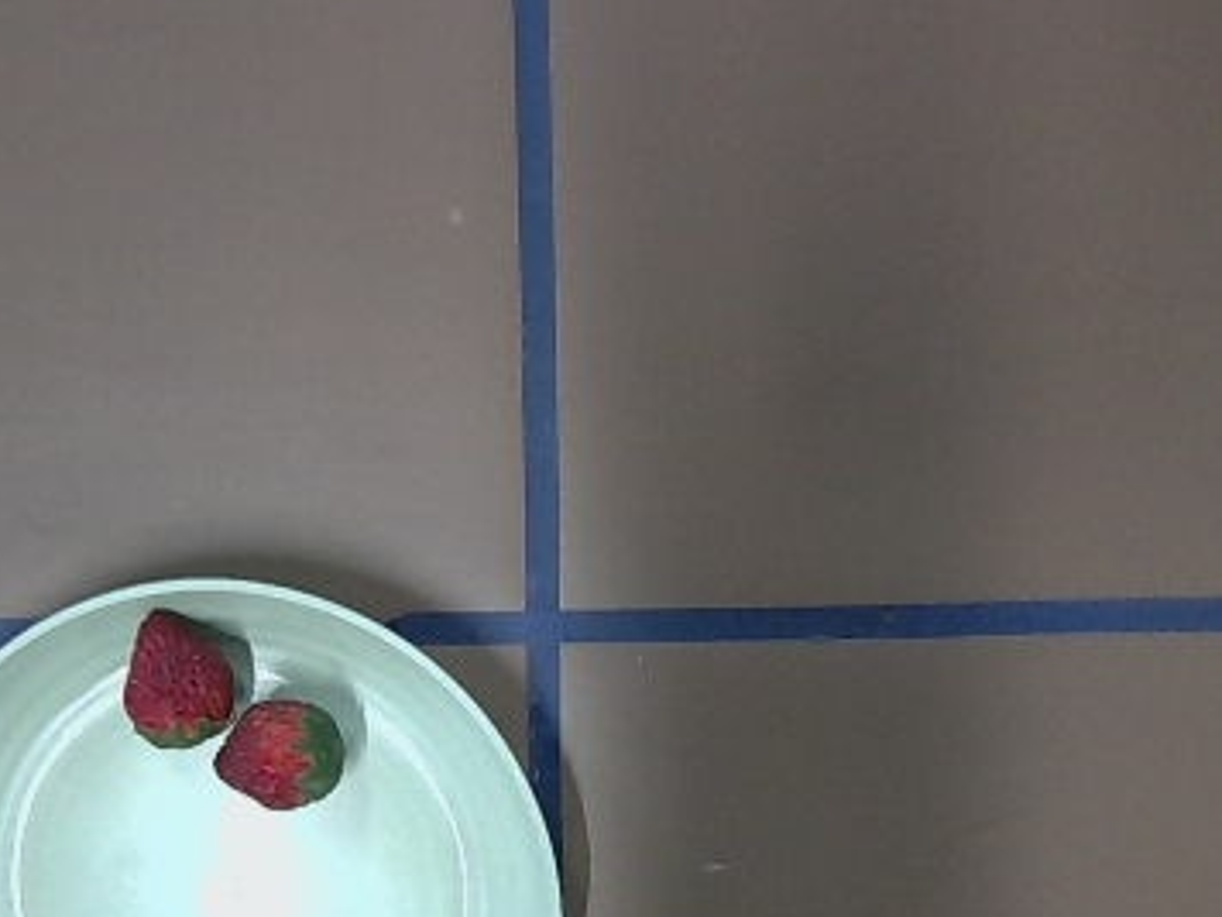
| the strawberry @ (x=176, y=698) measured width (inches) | 1.2 |
